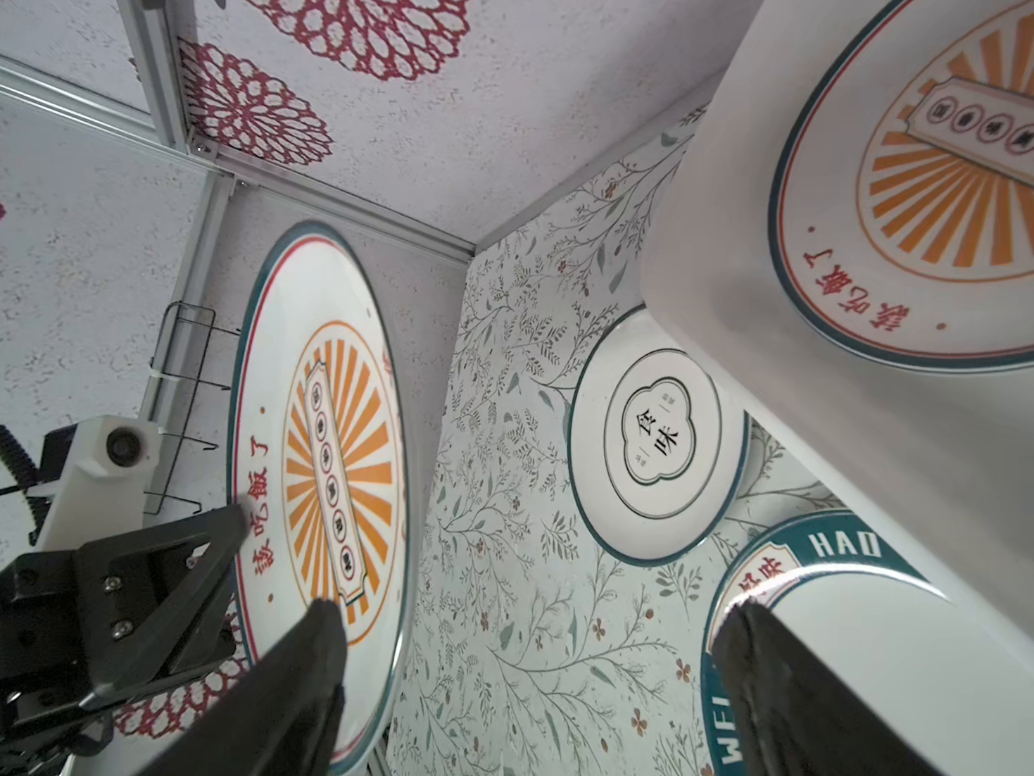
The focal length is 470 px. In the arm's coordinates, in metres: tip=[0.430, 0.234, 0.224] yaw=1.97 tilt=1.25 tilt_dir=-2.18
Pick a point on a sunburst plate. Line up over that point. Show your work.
Sunburst plate: at (323, 477)
Where the gripper would land: (971, 635)
Gap right in the picture ~ -0.118 m
Gap up in the picture ~ 0.050 m
Picture right, in the arm's axes = (cos(yaw), sin(yaw)) = (cos(1.97), sin(1.97)) = (-0.389, 0.921)
Picture up, in the arm's axes = (-sin(yaw), cos(yaw)) = (-0.921, -0.389)
Move = gap right * picture right + gap up * picture up = -0.118 * (-0.389, 0.921) + 0.050 * (-0.921, -0.389) = (0.000, -0.128) m
Target = tip + move = (0.430, 0.234) + (0.000, -0.128) = (0.430, 0.106) m
Length of the move = sqrt(0.000**2 + (-0.128)**2) = 0.128 m
Already lined up (within 0.02 m)? 0.128 >= 0.02, so no
